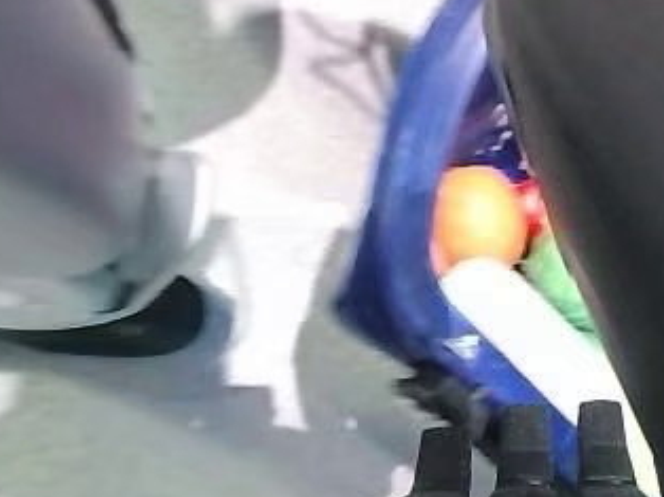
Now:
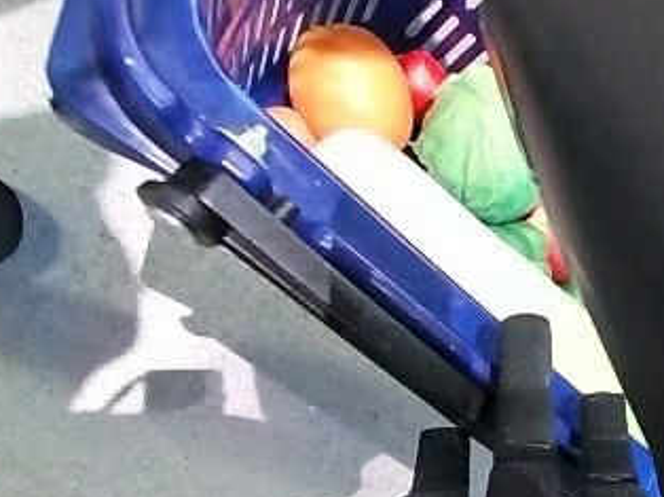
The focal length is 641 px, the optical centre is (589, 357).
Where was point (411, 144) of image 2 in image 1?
[521, 263]
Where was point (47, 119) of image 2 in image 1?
[232, 232]
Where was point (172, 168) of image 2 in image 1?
[393, 358]
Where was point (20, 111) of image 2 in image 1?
[213, 225]
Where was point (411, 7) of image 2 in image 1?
hidden
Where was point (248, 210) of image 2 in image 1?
[445, 394]
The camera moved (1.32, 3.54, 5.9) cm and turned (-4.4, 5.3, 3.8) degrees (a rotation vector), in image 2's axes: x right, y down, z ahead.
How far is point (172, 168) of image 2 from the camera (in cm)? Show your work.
Match in image 1: (393, 358)
Lens distortion: small
Corrected for the turn = (393, 358) rotated by (4.4, -5.3, -3.8) degrees = (324, 323)
Disparity in y = 323 - 168 = 155 px
Pixels from centre = 323 - 357 = -34 px
Depth = (focal length · move down - pixels from centre · move ahead) / disparity = (641 · 3.54 - (-34) · 5.9) / 155 = (2269.14 - (-200.6)) / 155 = 2469.74 / 155 = 15.9 cm
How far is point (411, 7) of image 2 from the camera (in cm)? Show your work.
Match in image 1: hidden, so can't triangulate
Estimated depth ≈ 42.2 cm
